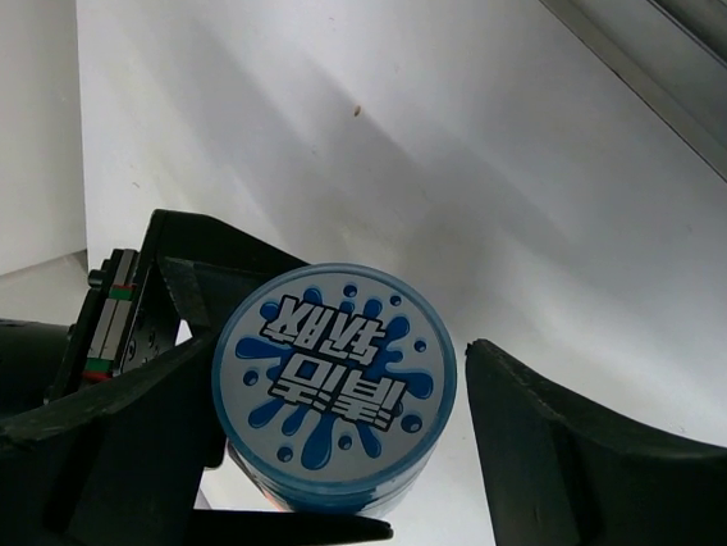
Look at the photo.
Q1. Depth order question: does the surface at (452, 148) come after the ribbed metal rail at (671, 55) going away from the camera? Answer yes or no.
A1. yes

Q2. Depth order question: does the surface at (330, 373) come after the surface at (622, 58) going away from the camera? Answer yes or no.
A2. no

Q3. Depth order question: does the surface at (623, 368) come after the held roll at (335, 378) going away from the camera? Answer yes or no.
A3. yes

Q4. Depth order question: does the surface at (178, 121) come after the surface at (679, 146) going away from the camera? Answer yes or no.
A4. yes

